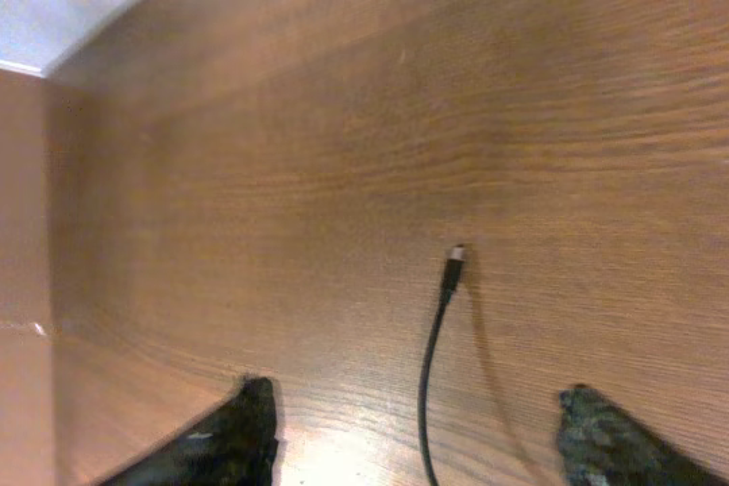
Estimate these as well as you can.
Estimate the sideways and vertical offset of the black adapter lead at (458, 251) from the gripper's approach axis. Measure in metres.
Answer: right: 0.018; down: 0.038
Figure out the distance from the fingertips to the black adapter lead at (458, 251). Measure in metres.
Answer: 0.159
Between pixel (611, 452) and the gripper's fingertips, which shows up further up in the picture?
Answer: the gripper's fingertips
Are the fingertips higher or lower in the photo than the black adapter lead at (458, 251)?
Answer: lower
